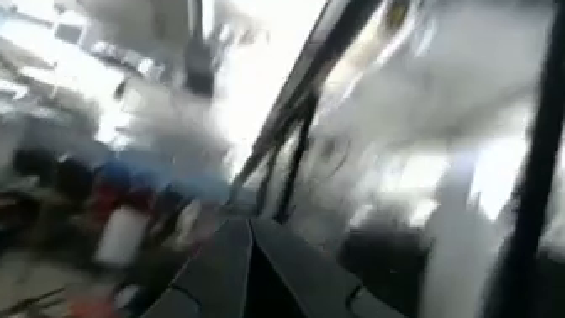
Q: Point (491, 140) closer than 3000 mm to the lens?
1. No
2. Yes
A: 1
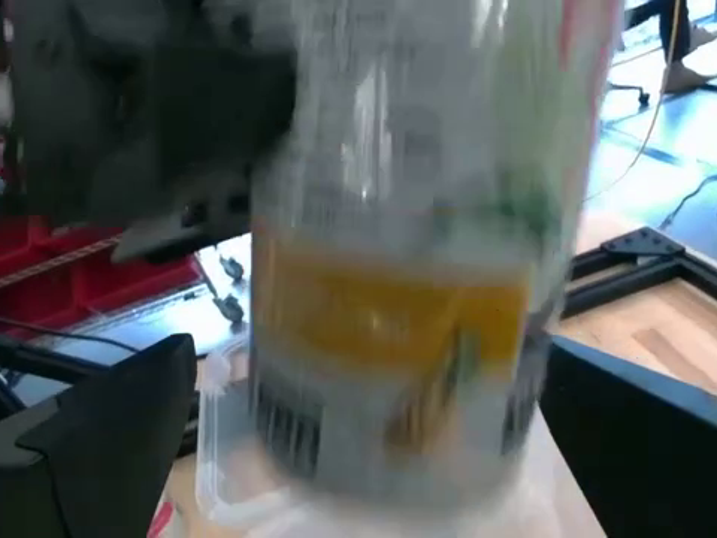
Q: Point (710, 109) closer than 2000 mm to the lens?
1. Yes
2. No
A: 2
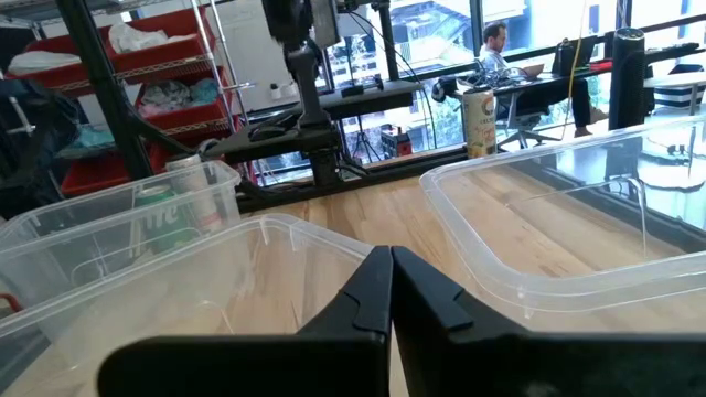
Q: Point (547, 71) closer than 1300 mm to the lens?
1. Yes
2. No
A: 2
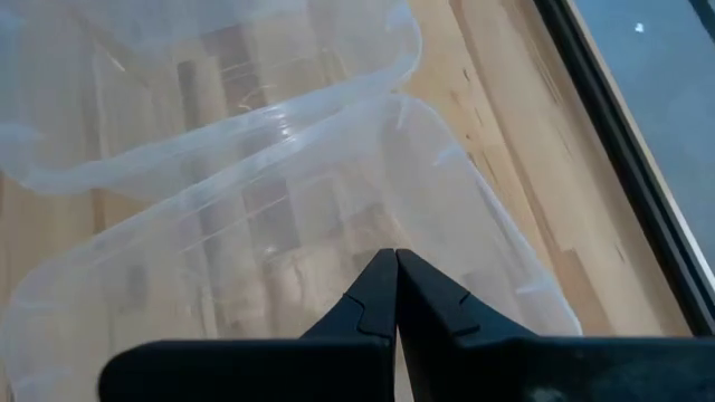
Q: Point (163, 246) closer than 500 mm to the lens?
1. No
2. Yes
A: 2
